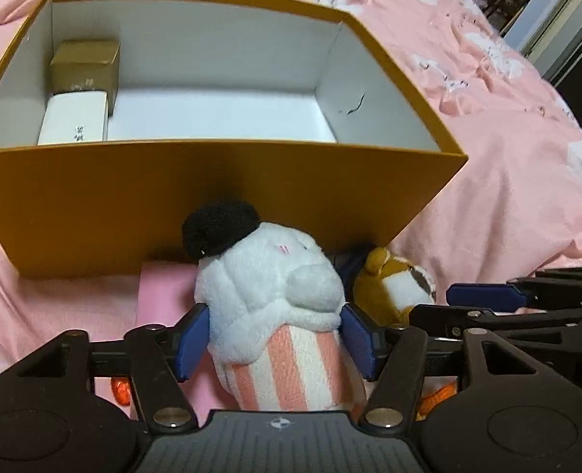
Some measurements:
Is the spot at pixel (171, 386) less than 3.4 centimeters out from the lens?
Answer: no
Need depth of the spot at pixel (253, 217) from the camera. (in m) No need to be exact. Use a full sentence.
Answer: From where the picture was taken, the spot at pixel (253, 217) is about 0.16 meters away.
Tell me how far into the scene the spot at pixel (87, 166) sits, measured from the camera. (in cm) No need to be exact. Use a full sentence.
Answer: The spot at pixel (87, 166) is at a depth of 14 centimeters.
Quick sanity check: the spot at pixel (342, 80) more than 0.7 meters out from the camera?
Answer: no
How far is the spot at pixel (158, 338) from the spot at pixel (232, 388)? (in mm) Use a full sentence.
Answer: Taking depth into account, the spot at pixel (158, 338) and the spot at pixel (232, 388) are 54 millimeters apart.
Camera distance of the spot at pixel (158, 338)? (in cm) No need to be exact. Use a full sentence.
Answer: In this image, the depth of the spot at pixel (158, 338) is roughly 10 centimeters.
